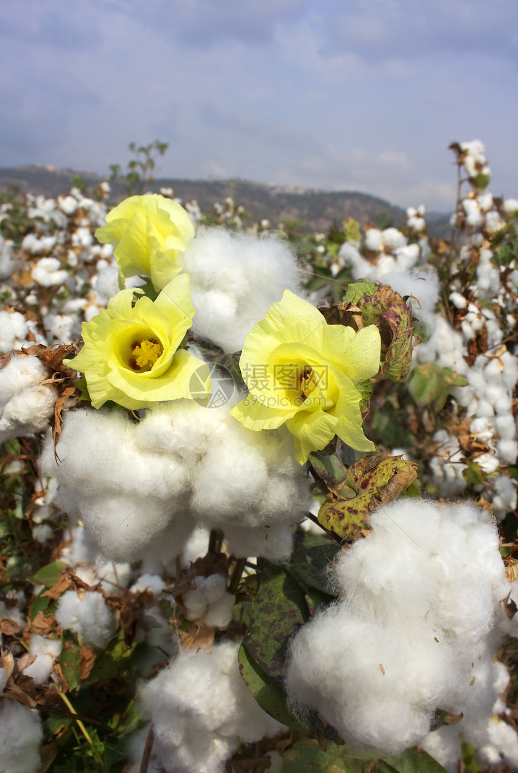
Query: which of the withered leaf at (367, 492) and the green leaf at (275, 618) does the camera see from farther away
Result: Comparing the withered leaf at (367, 492) with the green leaf at (275, 618), the object at greater depth is the green leaf.
Query: I'm curious how wide the yellow flower at (306, 376) is. I need it in millimetres. No need to be exact.
Result: A gripper closing on the yellow flower at (306, 376) needs an opening of about 66 mm.
Query: I'm curious how wide the cotton boll at (404, 627) is. I need it in millimetres. No need to be exact.
Result: Width-wise, the cotton boll at (404, 627) comes in at 79 mm.
Query: distance from camera to the fluffy cotton tuft at (171, 477), in millimetres? No need to be exact.
Result: The estimated depth of the fluffy cotton tuft at (171, 477) from the camera is 242 mm.
Query: From end to end, how long is the fluffy cotton tuft at (171, 477), in millimetres? No need to be exact.
Result: Physically, the fluffy cotton tuft at (171, 477) is about 117 mm in length.
